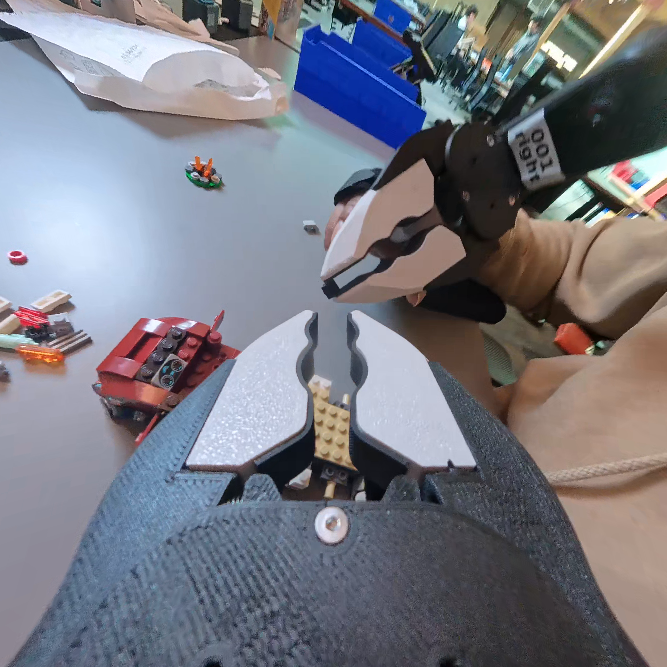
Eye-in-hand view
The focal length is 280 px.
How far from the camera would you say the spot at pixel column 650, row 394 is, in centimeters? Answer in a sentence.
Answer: The camera sees the spot at pixel column 650, row 394 at a depth of 17.5 centimeters.
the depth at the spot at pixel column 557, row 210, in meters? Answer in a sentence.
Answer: The range from the camera to the spot at pixel column 557, row 210 is 3.233 meters.
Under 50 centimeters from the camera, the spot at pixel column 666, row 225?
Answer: Yes
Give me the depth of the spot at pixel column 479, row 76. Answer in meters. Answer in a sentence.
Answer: The camera sees the spot at pixel column 479, row 76 at a depth of 4.622 meters.
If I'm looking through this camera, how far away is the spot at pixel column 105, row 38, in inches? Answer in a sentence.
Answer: The estimated depth of the spot at pixel column 105, row 38 from the camera is 10.9 inches.
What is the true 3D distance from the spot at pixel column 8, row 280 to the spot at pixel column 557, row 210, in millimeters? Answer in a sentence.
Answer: The estimated distance from the spot at pixel column 557, row 210 to the spot at pixel column 8, row 280 is 4368 millimeters.
